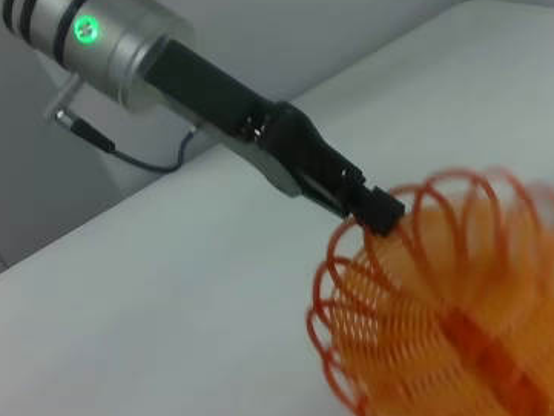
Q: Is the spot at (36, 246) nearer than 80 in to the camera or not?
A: Yes.
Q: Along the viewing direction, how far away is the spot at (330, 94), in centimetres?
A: 89.0 cm.
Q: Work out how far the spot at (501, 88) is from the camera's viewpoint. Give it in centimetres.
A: 72.4 cm.
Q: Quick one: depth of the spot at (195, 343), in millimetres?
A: 602 mm.
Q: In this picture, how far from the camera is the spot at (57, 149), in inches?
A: 47.9 in.
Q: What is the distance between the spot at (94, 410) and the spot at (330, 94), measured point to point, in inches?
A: 16.5 in.
